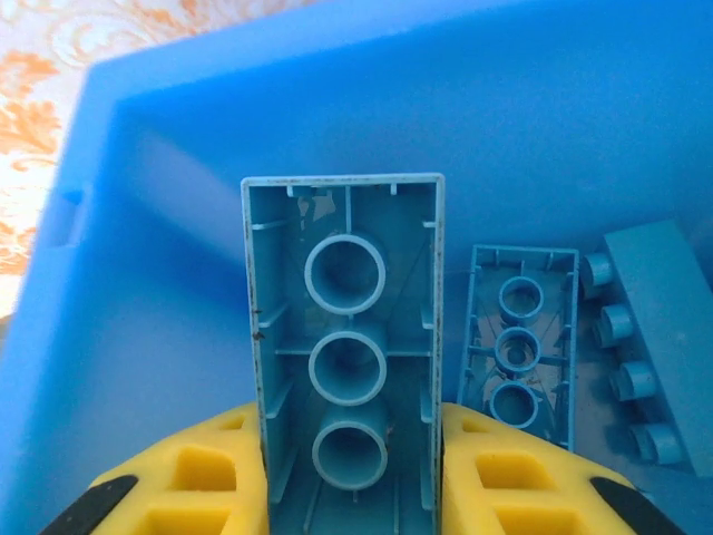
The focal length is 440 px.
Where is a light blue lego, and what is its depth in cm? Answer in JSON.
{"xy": [345, 250], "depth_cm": 8.7}
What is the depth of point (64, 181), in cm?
7.9
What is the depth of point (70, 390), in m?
0.070
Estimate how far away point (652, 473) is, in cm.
12.1
